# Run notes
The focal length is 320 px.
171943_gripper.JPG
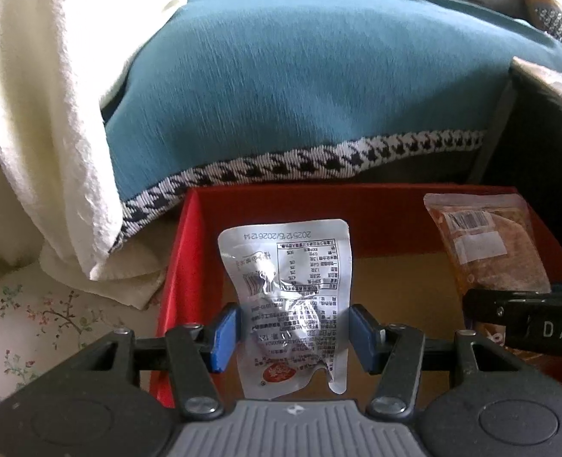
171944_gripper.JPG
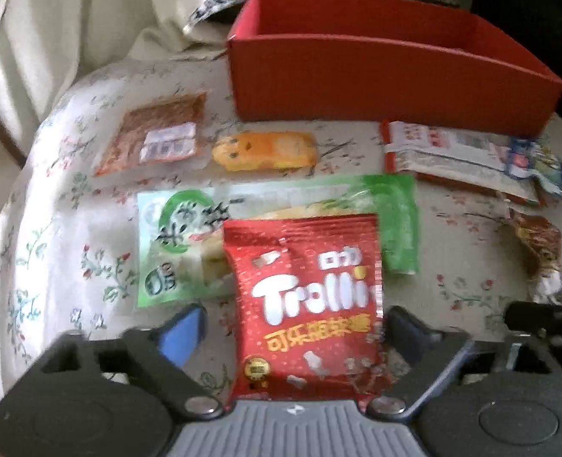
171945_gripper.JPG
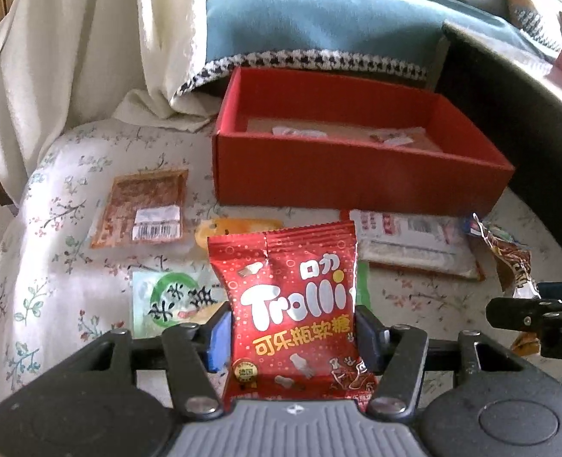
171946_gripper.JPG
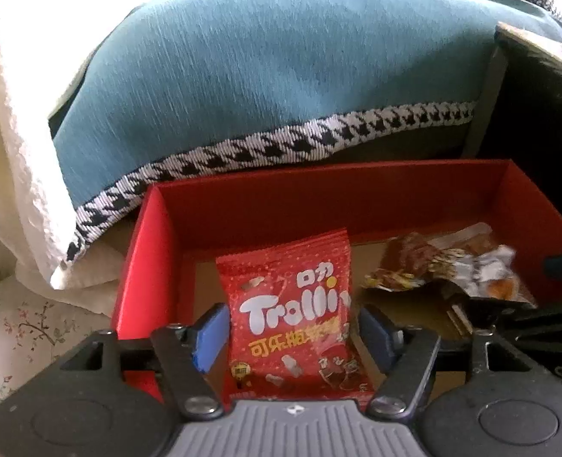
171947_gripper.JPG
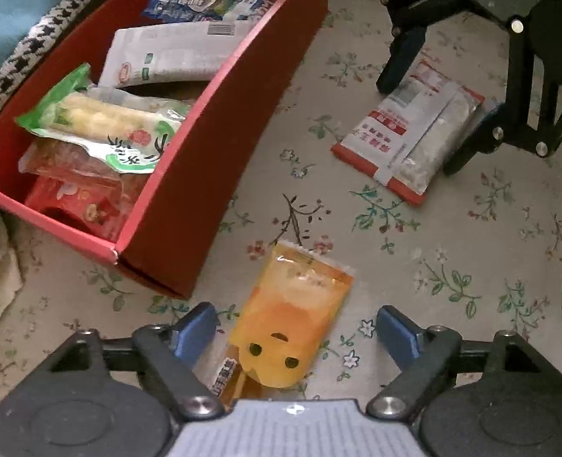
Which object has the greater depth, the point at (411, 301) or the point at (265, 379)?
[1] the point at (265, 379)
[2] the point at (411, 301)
[2] the point at (411, 301)
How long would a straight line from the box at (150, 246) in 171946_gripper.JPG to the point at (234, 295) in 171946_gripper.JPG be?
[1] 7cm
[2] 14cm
[1] 7cm
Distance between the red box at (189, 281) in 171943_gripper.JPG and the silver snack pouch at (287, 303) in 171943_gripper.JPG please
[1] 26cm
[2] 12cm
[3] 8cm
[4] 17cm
[3] 8cm
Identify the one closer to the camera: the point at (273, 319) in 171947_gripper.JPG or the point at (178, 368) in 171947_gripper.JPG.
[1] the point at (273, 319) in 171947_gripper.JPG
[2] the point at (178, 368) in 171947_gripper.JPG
[2] the point at (178, 368) in 171947_gripper.JPG
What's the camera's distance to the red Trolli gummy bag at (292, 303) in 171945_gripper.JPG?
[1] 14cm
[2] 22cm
[1] 14cm
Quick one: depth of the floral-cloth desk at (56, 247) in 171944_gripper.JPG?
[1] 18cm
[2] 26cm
[1] 18cm
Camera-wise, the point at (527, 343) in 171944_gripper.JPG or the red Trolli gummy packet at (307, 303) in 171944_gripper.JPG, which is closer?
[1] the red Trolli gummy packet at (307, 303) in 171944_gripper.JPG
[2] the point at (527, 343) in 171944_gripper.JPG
[2] the point at (527, 343) in 171944_gripper.JPG
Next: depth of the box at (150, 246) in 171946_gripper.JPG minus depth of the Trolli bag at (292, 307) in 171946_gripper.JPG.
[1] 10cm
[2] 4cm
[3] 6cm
[2] 4cm
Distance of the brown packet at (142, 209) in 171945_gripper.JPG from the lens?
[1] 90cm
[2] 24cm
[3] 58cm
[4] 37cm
[2] 24cm
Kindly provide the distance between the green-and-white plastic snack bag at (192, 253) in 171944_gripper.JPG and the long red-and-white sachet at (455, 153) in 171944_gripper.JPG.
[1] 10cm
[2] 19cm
[2] 19cm
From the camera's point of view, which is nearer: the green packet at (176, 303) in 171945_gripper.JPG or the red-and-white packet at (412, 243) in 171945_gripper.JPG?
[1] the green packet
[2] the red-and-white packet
[1] the green packet
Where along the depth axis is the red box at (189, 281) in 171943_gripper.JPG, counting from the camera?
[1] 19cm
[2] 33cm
[1] 19cm
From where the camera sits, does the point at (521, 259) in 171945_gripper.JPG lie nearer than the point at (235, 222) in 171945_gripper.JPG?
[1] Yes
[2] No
[1] Yes
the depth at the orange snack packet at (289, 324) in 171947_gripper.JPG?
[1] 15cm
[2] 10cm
[1] 15cm
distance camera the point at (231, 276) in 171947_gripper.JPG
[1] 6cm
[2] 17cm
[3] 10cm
[2] 17cm
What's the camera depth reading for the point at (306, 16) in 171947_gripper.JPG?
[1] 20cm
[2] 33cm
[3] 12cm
[1] 20cm
